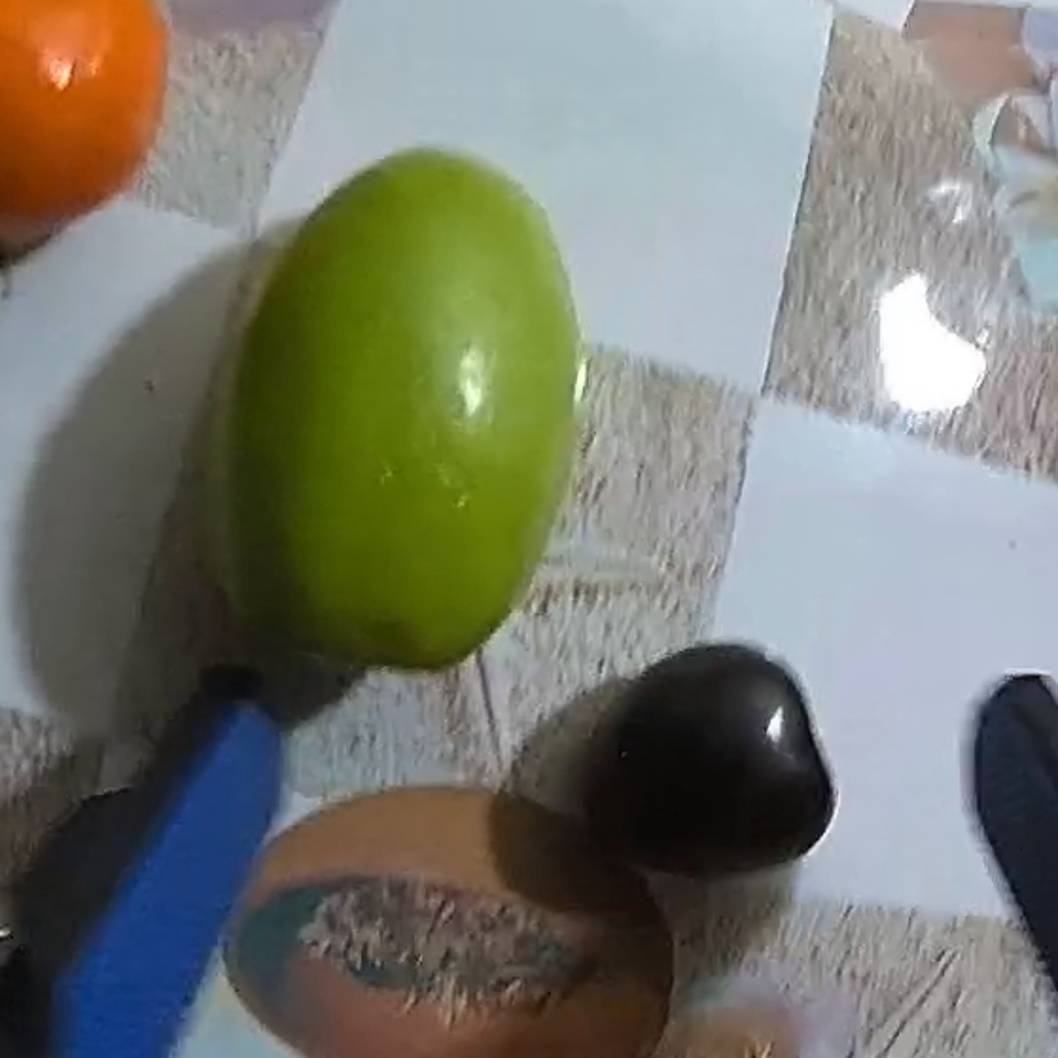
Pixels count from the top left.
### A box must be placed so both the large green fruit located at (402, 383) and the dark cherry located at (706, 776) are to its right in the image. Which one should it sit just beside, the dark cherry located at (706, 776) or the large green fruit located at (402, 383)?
the large green fruit

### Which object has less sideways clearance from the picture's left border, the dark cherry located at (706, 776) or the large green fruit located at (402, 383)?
the large green fruit

